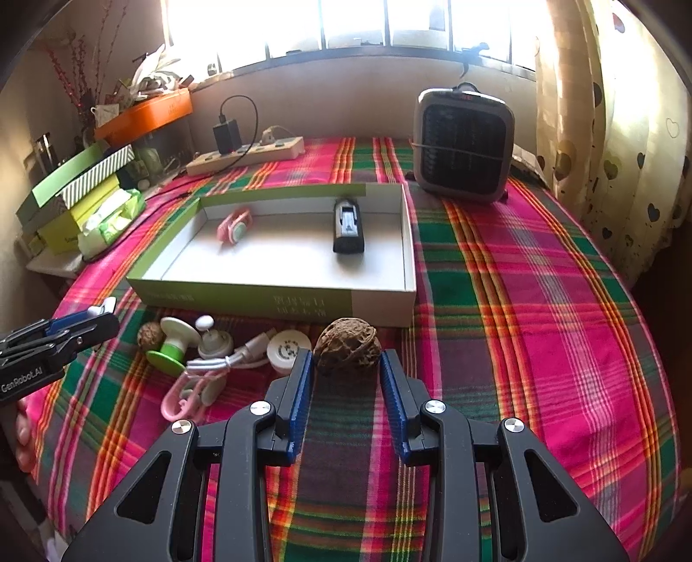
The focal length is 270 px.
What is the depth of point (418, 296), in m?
0.192
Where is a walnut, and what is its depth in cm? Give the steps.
Location: (347, 348)
Endpoints: (314, 349), (379, 343)
Size in the image = √((379 − 314)² + (349 − 343)²) = 65 px
Actual size ≈ 2.8 cm
Distance from the camera = focal length × actual size / size in the image = 270 × 2.8 / 65 = 11.6 cm
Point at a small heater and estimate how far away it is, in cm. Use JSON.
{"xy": [462, 131], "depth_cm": 22.8}
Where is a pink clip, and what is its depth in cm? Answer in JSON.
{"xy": [234, 227], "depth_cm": 24.9}
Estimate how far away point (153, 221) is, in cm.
33.3
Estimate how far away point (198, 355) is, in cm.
17.0
